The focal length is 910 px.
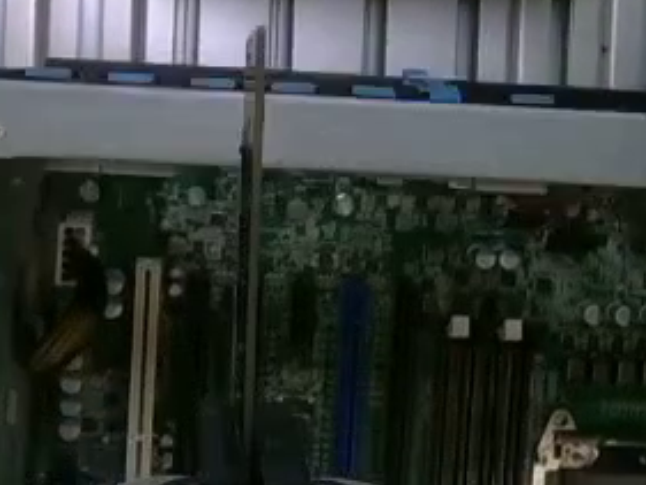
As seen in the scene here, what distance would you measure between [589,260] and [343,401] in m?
0.11

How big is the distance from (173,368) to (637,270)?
0.19 meters

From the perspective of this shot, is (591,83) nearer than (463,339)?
No

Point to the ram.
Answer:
[249, 231]

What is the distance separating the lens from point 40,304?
0.34 meters

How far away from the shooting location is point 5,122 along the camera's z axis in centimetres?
19.3

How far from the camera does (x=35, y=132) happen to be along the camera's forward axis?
0.20 meters

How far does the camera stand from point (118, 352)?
1.152ft

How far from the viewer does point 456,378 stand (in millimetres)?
381

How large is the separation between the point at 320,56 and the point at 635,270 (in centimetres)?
15.4

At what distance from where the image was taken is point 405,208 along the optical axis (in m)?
0.37

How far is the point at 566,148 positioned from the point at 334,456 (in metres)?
0.19

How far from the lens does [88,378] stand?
0.35 metres

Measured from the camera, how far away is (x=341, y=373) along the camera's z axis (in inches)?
14.60

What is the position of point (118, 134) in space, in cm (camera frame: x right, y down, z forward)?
(-4.6, -2.4, 19.8)

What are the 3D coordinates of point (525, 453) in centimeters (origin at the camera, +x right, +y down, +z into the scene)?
(7.9, 8.4, 39.2)

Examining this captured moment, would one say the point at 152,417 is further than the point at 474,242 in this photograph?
No

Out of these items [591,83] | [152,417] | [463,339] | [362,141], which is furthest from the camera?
[591,83]
